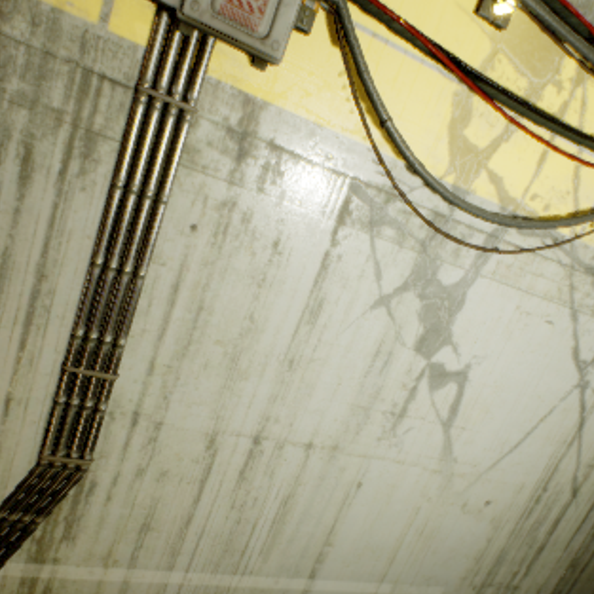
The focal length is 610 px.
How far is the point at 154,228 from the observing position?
11.6 ft

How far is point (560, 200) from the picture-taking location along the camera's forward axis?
4454 millimetres

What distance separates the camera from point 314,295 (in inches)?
159

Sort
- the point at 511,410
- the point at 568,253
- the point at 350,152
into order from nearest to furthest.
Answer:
1. the point at 350,152
2. the point at 568,253
3. the point at 511,410

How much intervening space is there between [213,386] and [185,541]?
1.30m

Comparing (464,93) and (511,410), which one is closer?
(464,93)

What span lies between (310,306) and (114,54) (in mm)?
1808

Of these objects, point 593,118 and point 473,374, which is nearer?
point 593,118

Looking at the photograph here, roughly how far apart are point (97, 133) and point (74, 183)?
11.2 inches

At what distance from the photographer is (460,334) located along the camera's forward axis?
14.9ft

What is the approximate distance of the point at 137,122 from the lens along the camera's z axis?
11.0ft

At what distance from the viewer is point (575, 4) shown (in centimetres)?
401

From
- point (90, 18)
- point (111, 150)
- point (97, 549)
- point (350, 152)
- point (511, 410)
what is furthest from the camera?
point (511, 410)

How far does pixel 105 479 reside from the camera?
396cm

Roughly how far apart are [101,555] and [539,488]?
12.8ft

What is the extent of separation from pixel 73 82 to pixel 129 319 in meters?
1.28

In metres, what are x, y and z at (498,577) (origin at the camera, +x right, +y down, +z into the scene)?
(2.01, 2.81, 5.71)

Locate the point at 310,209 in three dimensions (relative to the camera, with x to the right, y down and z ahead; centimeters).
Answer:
(8, -51, 385)

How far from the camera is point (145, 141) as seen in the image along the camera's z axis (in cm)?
338

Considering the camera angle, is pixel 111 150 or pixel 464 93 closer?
pixel 111 150

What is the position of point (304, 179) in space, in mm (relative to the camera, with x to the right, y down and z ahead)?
(47, -679, 3780)

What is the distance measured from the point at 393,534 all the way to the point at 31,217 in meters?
3.75

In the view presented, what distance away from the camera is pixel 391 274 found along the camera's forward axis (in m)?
4.19
